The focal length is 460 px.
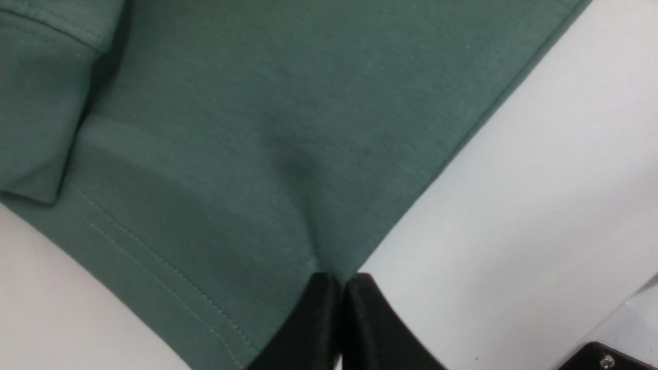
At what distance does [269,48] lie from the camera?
0.163m

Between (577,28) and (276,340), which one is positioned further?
(577,28)

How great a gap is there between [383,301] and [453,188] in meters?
0.098

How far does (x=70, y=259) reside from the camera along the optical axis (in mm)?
197

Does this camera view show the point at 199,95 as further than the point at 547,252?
No

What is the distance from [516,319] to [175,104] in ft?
0.581

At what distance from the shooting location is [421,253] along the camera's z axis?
20.0 centimetres

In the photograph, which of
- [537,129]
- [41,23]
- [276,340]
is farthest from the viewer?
[537,129]

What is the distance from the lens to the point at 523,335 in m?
0.222

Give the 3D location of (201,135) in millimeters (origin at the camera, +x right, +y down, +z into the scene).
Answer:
(-48, -21, 173)

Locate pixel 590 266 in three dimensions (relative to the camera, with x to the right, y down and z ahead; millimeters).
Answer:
(114, 33, 204)

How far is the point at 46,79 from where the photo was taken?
0.156m

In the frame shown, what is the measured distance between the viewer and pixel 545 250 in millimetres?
200

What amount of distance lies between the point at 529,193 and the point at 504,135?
0.095 feet

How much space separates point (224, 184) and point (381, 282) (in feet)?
0.270

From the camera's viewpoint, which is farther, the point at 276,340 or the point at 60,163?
the point at 60,163

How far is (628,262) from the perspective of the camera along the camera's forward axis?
0.668 feet

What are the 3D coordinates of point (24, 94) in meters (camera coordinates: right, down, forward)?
(-0.103, -0.032, 0.157)

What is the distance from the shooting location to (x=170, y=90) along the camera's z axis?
171mm

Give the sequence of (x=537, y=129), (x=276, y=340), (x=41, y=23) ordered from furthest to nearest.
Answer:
1. (x=537, y=129)
2. (x=41, y=23)
3. (x=276, y=340)

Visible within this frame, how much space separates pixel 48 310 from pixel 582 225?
0.776ft

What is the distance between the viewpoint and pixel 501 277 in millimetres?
207

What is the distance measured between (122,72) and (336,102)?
0.080m
